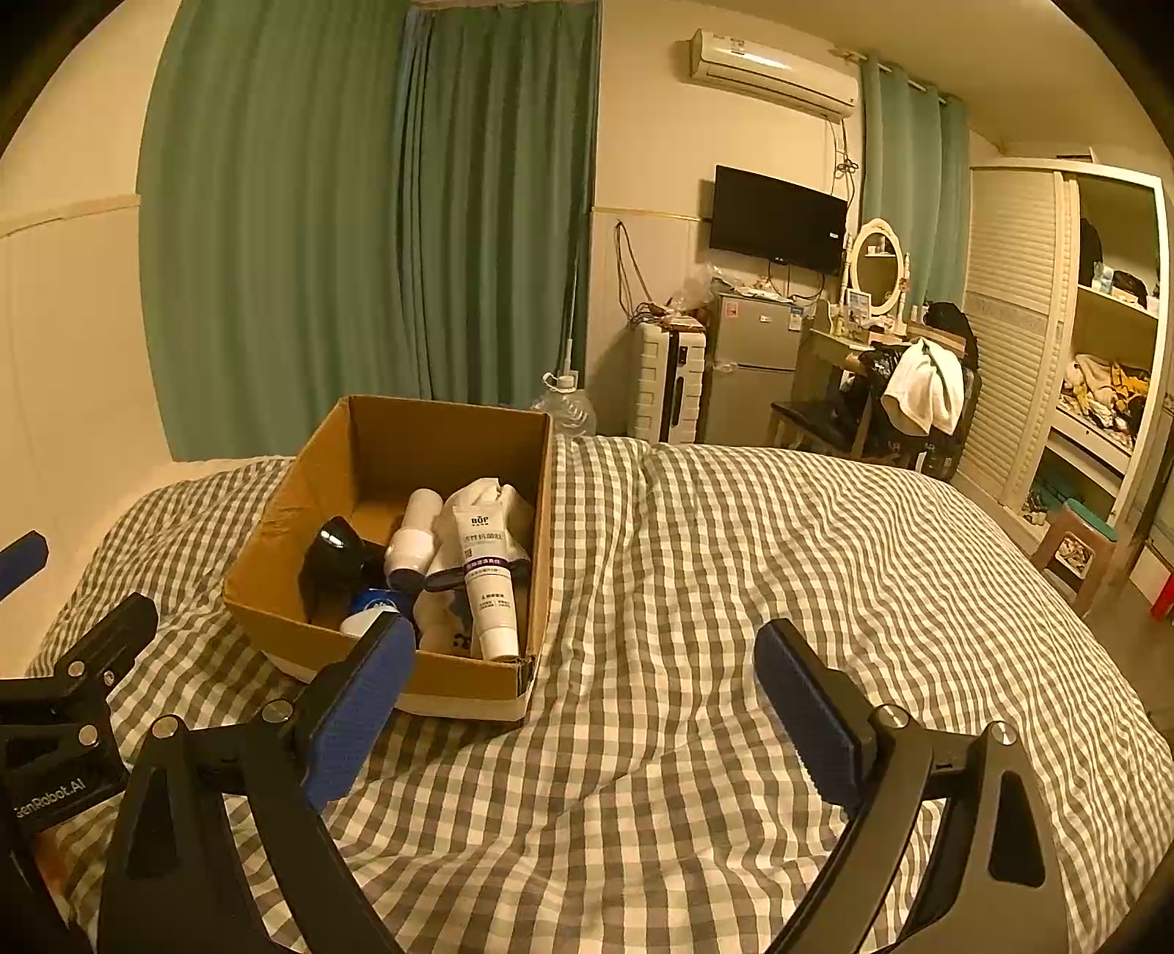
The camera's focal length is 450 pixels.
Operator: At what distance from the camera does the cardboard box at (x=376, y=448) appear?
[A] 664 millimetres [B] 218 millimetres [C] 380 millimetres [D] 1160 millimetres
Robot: C
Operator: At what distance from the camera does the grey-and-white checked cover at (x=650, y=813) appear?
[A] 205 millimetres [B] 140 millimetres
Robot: A
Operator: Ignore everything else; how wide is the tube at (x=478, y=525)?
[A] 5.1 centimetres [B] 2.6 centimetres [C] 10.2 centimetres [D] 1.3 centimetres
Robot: B
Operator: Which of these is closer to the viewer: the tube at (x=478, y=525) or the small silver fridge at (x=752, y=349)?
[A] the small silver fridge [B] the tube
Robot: B
